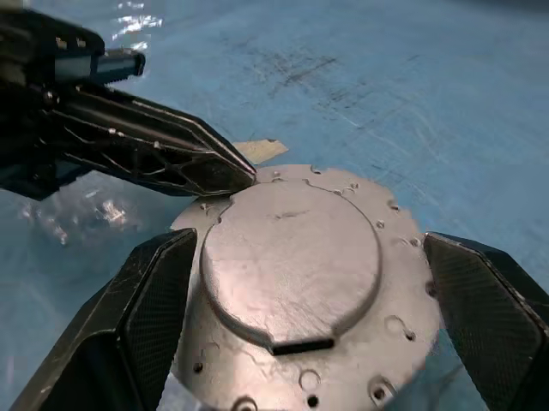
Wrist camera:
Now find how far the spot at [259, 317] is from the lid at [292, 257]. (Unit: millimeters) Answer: 20 mm
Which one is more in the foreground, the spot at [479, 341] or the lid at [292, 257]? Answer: the spot at [479, 341]
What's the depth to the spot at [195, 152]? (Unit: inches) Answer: 5 in
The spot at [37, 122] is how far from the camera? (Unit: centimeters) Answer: 11 cm
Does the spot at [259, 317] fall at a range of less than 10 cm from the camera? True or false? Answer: true
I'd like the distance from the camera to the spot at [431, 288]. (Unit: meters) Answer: 0.09 m
